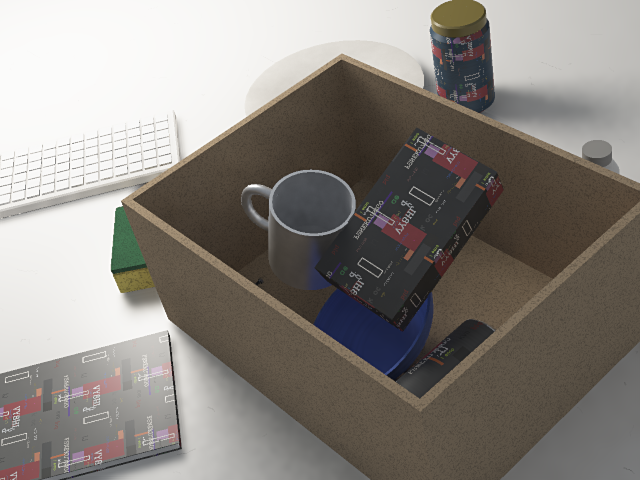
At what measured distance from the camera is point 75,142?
1371mm

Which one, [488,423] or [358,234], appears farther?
[358,234]

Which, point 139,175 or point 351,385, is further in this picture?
point 139,175

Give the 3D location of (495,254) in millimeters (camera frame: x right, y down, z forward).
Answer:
(186, 15, 1099)

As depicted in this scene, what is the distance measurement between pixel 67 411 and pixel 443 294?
39.8 cm

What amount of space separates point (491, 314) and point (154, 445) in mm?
354

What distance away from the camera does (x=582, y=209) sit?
0.960 m

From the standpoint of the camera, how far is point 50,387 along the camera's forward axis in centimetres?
106.1

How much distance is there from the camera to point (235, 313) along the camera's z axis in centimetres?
94.1

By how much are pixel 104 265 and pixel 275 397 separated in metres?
0.318

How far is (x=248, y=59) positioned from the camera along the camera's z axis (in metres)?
1.478

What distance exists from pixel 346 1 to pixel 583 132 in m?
0.481

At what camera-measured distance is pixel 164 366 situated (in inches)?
41.53

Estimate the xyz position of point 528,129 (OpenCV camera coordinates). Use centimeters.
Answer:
(25.1, -13.3, 125.0)

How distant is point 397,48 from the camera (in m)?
1.400

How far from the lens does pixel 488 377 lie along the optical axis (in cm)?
80.7

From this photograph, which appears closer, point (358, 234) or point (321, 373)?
point (321, 373)
